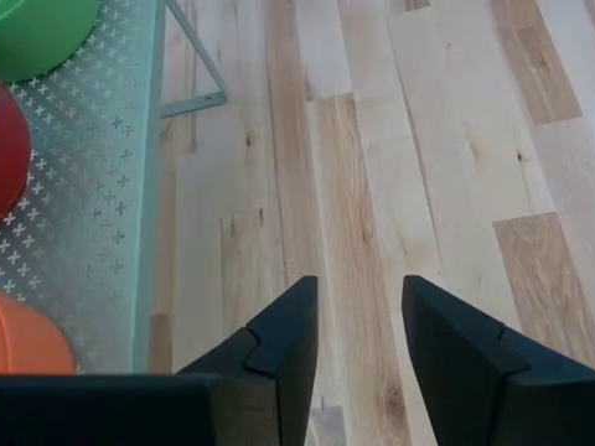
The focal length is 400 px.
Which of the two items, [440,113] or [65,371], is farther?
[440,113]

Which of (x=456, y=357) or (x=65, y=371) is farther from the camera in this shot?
(x=65, y=371)

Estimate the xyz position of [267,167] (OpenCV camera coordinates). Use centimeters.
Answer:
(-2.6, -4.9, 36.4)

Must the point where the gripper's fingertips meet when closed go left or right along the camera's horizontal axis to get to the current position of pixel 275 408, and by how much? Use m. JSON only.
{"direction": "left", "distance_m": 0.021}

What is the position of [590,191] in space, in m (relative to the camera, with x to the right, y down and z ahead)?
(0.218, -0.024, 0.282)

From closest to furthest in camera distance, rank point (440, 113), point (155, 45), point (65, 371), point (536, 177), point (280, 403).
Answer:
point (280, 403) → point (65, 371) → point (155, 45) → point (536, 177) → point (440, 113)

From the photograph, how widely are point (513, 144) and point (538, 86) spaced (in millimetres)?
60

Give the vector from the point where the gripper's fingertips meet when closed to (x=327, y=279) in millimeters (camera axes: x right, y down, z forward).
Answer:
(6, 24, 205)

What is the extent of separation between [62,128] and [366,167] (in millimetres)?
217

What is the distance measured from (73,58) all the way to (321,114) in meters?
0.194

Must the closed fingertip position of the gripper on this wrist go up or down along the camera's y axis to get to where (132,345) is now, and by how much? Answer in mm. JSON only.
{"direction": "down", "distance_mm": 36}

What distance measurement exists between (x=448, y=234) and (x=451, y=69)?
0.509 ft

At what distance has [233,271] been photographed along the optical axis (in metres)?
0.337

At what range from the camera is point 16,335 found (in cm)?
16.0

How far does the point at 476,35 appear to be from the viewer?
0.354 metres

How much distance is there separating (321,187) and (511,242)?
0.509 ft

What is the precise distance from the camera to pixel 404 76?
0.359 metres

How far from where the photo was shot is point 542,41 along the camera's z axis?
33.5 cm

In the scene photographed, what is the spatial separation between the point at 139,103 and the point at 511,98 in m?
0.286

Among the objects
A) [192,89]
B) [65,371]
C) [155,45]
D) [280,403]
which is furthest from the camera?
[192,89]

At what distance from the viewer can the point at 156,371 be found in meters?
0.325

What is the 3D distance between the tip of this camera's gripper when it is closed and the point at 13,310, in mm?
147

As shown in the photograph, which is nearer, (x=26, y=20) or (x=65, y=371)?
(x=65, y=371)

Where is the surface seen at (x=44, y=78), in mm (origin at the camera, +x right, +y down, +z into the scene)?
(-163, -93, 270)

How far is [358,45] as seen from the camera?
385 mm

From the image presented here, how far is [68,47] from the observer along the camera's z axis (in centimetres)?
26.5

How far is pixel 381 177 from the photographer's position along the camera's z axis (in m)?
0.331
